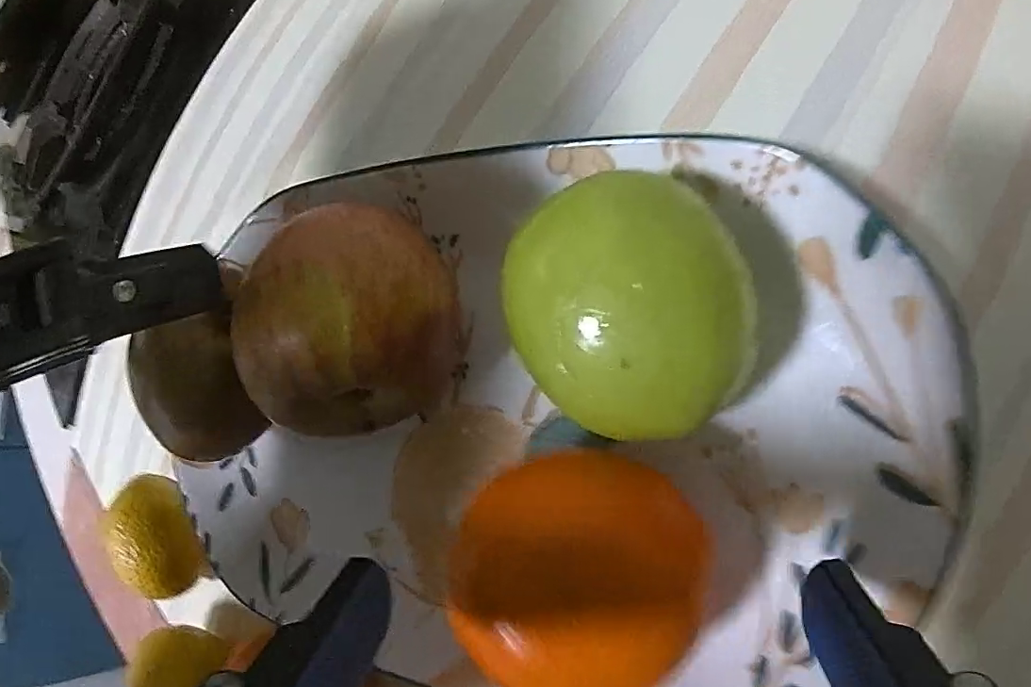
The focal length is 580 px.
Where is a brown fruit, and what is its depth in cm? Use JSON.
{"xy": [343, 318], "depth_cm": 12.8}
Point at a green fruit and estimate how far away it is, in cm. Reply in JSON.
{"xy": [626, 284], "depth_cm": 11.0}
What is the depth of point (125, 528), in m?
0.186
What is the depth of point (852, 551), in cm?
13.4
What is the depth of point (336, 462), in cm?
19.5
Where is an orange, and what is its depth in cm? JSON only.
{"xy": [579, 556], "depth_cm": 11.4}
